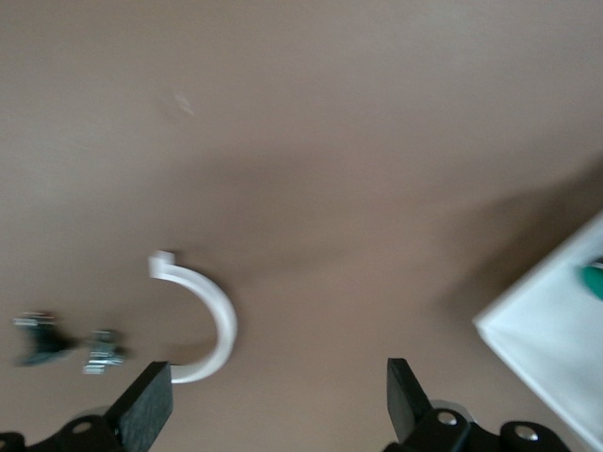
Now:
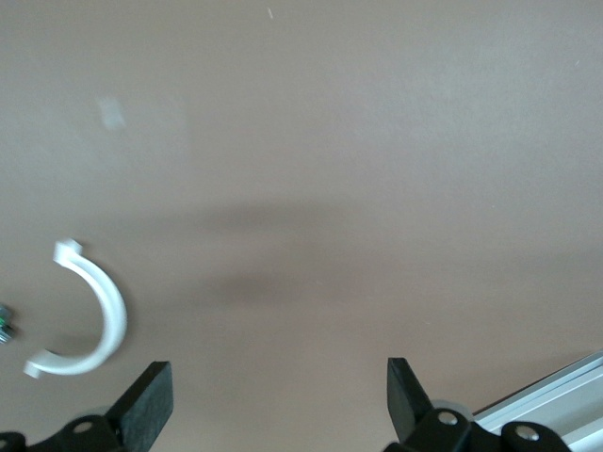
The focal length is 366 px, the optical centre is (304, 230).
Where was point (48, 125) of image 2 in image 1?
[106, 134]
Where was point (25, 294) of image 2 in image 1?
[129, 315]
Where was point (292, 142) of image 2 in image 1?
[383, 87]
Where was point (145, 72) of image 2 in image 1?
[200, 45]
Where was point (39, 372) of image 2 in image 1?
hidden
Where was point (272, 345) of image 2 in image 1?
[393, 305]
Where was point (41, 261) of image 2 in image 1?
[137, 280]
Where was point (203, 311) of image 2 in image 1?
[316, 288]
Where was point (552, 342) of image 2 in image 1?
out of view
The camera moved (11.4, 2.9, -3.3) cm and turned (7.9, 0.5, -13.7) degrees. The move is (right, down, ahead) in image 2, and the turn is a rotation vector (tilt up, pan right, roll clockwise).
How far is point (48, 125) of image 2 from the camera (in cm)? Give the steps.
Match in image 1: (106, 134)
Lens distortion: small
Corrected for the turn = (106, 134) rotated by (-7.9, -0.5, 13.7) degrees = (130, 143)
Disparity in x = 130 - 48 = 82 px
Pixels from centre = 130 - 304 = -174 px
Depth = (focal length * move right - pixels from centre * move ahead) / disparity = (366 * 11.4 - (-174) * (-3.3)) / 82 = (4172.4 - 574.2) / 82 = 3598.2 / 82 = 43.9 cm
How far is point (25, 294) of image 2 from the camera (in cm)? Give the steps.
Match in image 1: (129, 315)
Lens distortion: small
Corrected for the turn = (129, 315) rotated by (-7.9, -0.5, 13.7) degrees = (97, 323)
Disparity in x = 97 - 25 = 72 px
Pixels from centre = 97 - 304 = -207 px
Depth = (focal length * move right - pixels from centre * move ahead) / disparity = (366 * 11.4 - (-207) * (-3.3)) / 72 = (4172.4 - 683.1) / 72 = 3489.3 / 72 = 48.5 cm
